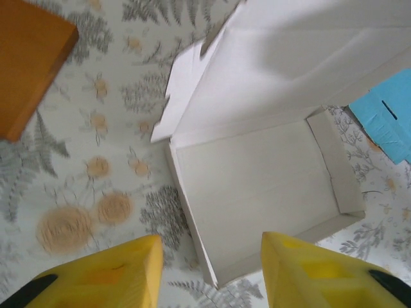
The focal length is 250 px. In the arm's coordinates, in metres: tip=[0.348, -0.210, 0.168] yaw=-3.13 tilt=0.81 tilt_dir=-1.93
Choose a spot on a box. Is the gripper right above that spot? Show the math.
Box: at (257, 186)
Where the gripper would land: (153, 235)
Gap right in the image: about 0.112 m
Gap up in the image: about 0.050 m
Image right, in the arm's axes = (cos(yaw), sin(yaw)) = (cos(-3.13), sin(-3.13)) = (-1.000, -0.012)
Image up, in the arm's axes = (-sin(yaw), cos(yaw)) = (0.012, -1.000)
Move = gap right * image right + gap up * image up = 0.112 * (-1.000, -0.012) + 0.050 * (0.012, -1.000) = (-0.111, -0.051) m
Goal = tip + move = (0.348, -0.210) + (-0.111, -0.051) = (0.237, -0.261) m
Length of the move = sqrt((-0.111)^2 + (-0.051)^2) = 0.122 m
Lined up (within 0.02 m)? 0.122 >= 0.02, so no
